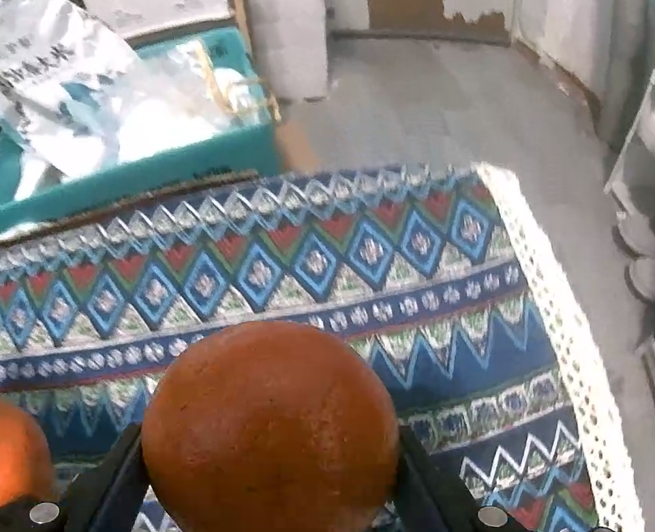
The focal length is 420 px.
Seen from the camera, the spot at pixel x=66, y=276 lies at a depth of 25.9 centimeters.
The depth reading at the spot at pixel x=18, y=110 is 37.9 centimeters.
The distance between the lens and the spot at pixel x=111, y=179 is 37.7 centimeters.
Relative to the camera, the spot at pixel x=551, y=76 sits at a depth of 126.8 centimeters.
